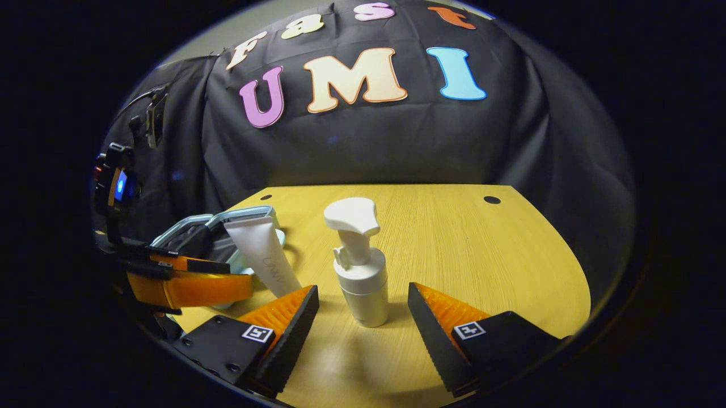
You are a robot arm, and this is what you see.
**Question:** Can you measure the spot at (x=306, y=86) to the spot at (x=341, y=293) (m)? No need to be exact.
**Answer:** around 0.78 m

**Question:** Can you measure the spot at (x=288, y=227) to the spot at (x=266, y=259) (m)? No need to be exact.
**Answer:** around 0.32 m

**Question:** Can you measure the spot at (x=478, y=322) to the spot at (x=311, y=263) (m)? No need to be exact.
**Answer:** around 0.31 m

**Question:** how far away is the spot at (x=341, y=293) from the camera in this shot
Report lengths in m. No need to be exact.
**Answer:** around 0.25 m

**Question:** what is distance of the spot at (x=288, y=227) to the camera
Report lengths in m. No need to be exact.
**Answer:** around 0.46 m

